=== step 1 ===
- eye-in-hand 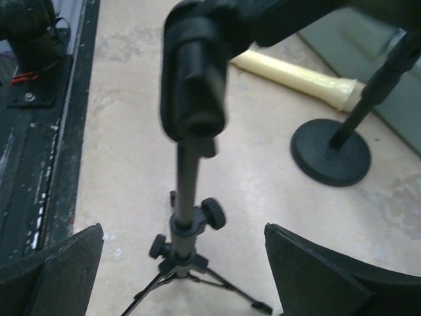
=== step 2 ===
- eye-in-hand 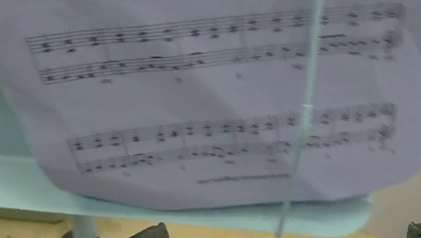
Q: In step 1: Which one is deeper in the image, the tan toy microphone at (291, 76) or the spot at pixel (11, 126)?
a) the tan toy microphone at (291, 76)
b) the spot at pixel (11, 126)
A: a)
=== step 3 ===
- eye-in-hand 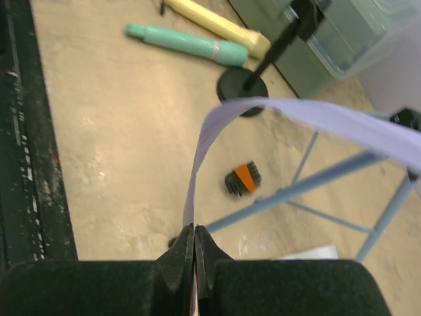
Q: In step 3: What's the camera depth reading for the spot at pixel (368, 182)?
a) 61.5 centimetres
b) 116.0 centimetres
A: a)
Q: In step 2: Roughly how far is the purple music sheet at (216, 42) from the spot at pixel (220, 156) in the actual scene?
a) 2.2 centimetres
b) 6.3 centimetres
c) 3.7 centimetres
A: b)
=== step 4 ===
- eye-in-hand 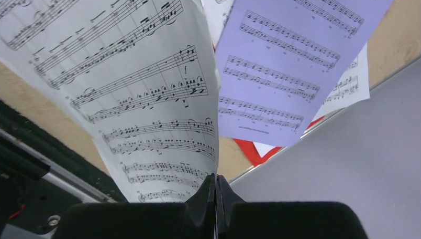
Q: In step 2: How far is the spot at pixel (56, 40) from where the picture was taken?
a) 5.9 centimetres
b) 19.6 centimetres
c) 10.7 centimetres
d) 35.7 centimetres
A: b)
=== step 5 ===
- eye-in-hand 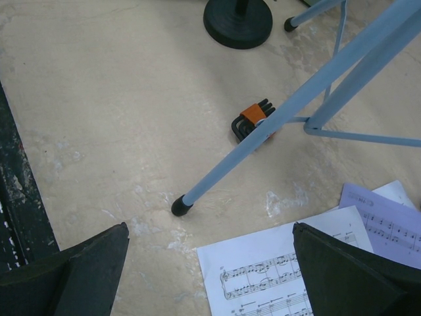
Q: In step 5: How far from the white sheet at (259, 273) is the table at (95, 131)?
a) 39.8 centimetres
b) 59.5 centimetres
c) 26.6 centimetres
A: c)
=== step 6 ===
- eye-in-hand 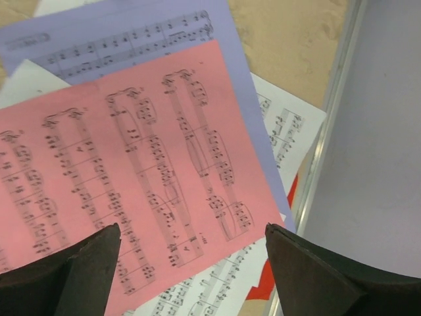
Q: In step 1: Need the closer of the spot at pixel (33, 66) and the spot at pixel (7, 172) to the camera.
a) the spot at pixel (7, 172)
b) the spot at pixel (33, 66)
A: a)
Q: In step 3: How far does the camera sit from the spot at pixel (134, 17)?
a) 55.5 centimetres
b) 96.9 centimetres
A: a)
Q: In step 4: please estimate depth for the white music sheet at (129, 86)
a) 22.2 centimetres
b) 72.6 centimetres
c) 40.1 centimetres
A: a)
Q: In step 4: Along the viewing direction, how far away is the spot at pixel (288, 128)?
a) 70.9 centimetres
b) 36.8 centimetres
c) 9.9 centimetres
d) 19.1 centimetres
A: b)
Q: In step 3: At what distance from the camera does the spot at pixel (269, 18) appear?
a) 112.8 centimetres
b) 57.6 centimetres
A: b)
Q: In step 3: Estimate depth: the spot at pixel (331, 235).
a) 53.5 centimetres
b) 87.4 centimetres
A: a)
